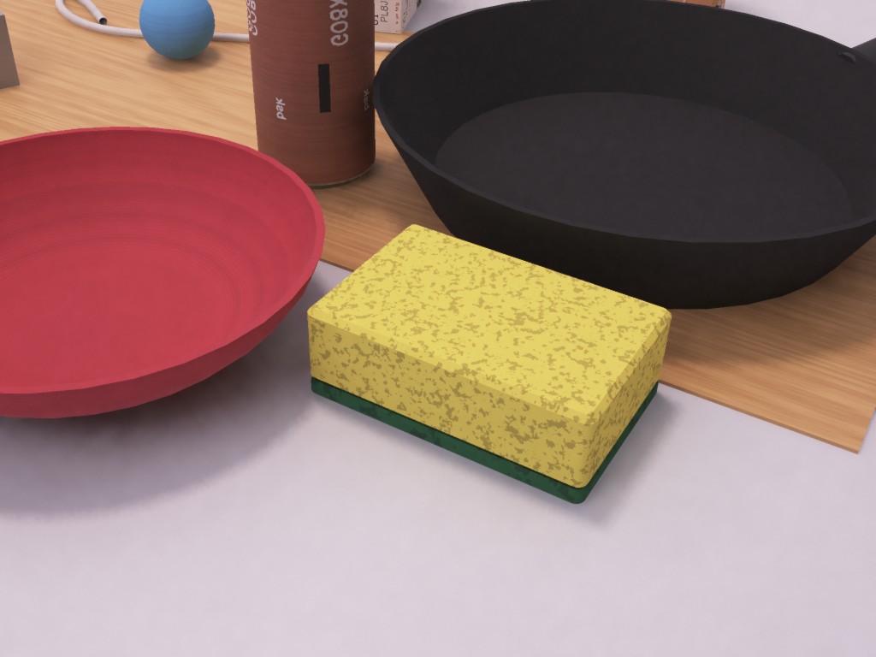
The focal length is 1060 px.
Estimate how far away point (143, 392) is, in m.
0.31
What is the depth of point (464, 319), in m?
0.34
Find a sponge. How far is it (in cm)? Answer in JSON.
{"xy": [490, 358], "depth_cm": 32.3}
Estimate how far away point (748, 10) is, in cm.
67.4
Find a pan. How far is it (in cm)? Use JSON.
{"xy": [642, 144], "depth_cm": 50.7}
